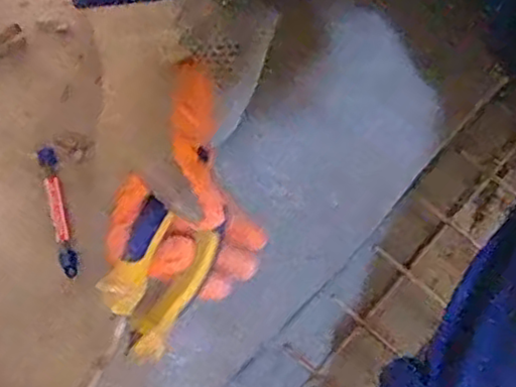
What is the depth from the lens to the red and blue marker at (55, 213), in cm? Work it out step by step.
Opposite edges: (45, 146), (72, 279)
True size parallel to the image plane ≈ 10.3 cm
Size in pixels = sqrt((72 - 45)^2 + (279 - 146)^2) = 136 px
Focal length ≈ 680 px
Depth = focal length * true size / size in pixels = 680 * 10.3 / 136 = 51.5 cm
